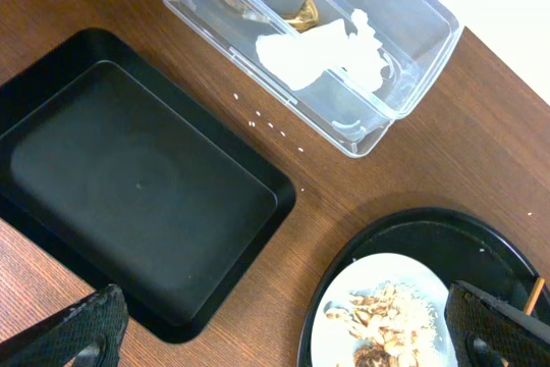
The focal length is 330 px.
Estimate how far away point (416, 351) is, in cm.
36.2
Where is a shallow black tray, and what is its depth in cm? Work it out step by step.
Pixel: (106, 166)
Edge pixels: (3, 86), (245, 268)
Size in the image = sqrt((245 - 3)**2 + (268 - 86)**2) = 303 px
True size ~ 27.5 cm
Depth = focal length * true size / size in the image = 330 * 27.5 / 303 = 30.0 cm
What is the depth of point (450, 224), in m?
0.431
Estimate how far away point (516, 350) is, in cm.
6.8
